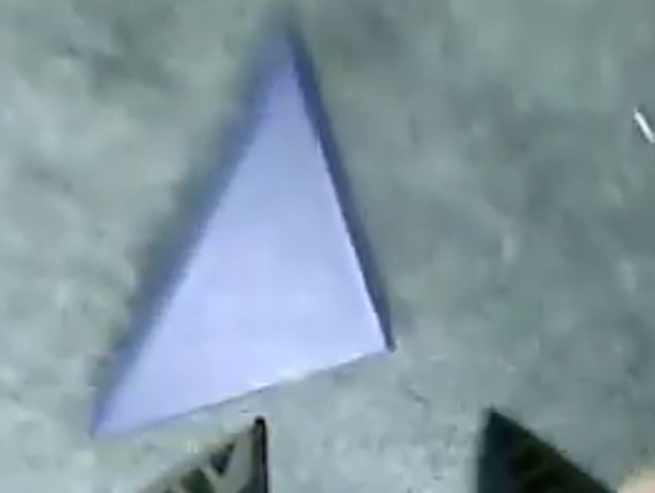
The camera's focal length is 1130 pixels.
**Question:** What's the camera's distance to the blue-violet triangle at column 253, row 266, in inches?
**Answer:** ~6.5 in.

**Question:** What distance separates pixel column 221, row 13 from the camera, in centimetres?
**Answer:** ~15.3 cm.

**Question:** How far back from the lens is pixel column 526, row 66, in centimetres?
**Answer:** ~15.8 cm.

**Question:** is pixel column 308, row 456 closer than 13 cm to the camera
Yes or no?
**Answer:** No.

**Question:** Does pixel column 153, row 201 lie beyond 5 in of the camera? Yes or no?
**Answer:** Yes.

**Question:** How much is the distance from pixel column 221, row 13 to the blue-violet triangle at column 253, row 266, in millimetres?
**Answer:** ~36 mm.

